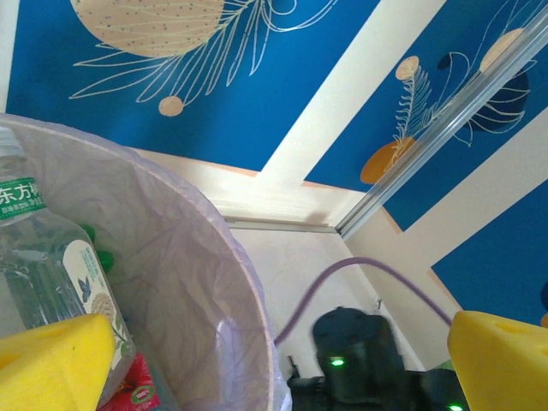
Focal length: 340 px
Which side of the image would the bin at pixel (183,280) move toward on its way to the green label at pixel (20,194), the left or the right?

Left

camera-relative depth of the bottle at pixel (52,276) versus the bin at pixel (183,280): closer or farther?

Closer

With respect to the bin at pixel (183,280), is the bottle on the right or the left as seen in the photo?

Left

